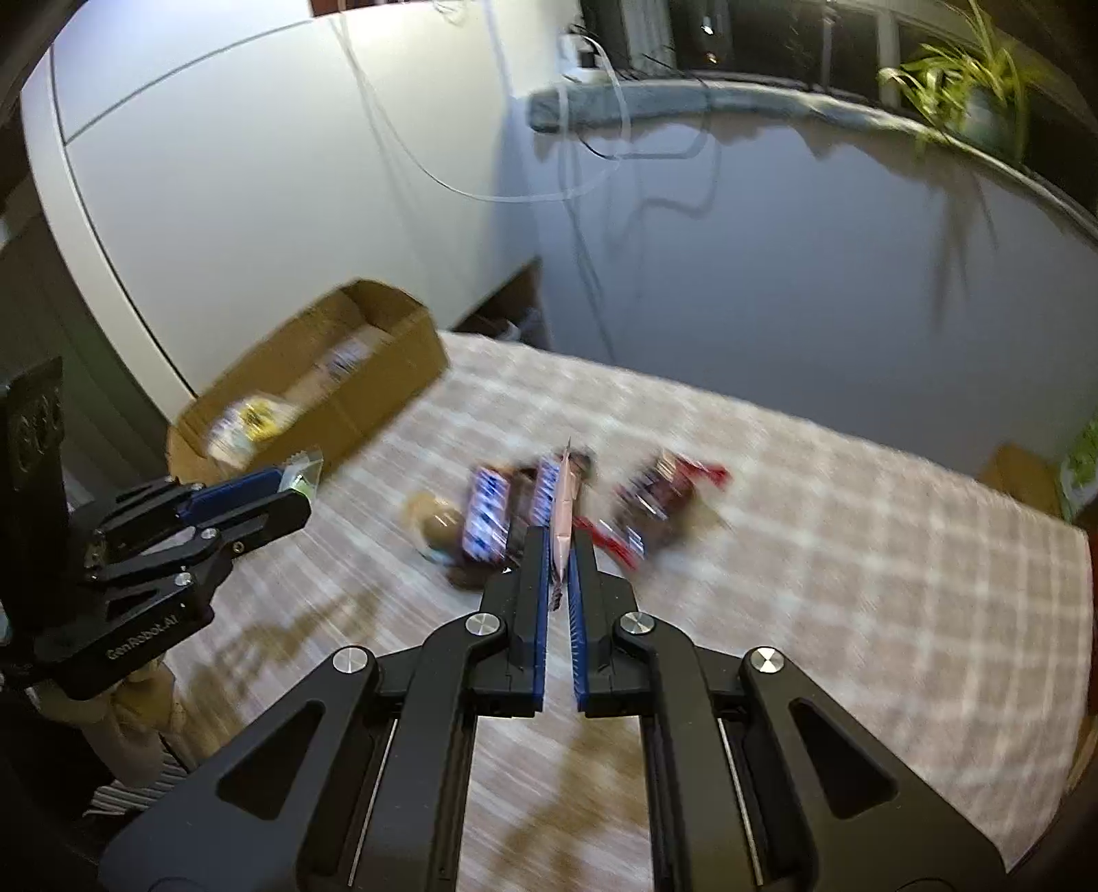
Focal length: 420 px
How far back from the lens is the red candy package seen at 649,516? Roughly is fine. 21 cm
